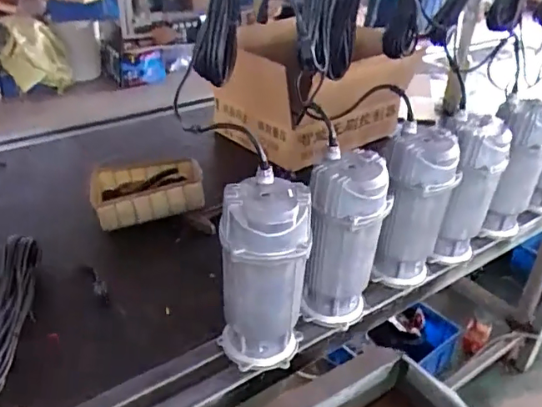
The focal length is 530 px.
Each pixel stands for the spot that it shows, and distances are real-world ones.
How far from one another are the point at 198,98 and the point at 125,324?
862 mm

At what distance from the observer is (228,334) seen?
0.874 meters

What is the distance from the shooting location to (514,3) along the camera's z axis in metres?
1.521

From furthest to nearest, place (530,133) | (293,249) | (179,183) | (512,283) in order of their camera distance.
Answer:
(512,283) > (179,183) > (530,133) > (293,249)

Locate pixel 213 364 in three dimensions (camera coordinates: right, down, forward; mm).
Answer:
(-94, 263, 865)

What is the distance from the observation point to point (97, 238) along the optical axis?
4.347 feet

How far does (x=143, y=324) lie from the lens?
112.3 centimetres

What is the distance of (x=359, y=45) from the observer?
54.32 inches

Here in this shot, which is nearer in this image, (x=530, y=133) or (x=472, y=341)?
(x=530, y=133)

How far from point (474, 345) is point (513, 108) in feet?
3.898

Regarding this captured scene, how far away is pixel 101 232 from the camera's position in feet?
4.315

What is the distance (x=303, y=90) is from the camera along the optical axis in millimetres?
1213

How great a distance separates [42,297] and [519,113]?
107.5 centimetres

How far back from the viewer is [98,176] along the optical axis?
137.0cm

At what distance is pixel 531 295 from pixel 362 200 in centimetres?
119.4

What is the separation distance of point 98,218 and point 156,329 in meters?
0.365

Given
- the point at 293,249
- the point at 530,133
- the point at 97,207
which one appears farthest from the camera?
the point at 97,207

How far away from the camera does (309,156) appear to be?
1538 millimetres

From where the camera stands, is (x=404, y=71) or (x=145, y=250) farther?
(x=404, y=71)

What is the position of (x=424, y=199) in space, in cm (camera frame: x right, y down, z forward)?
(26.5, -0.6, 92.0)

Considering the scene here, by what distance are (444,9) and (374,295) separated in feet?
2.535

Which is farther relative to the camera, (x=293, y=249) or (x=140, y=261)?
(x=140, y=261)

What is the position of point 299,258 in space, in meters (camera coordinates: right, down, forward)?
(0.041, 0.078, 0.760)
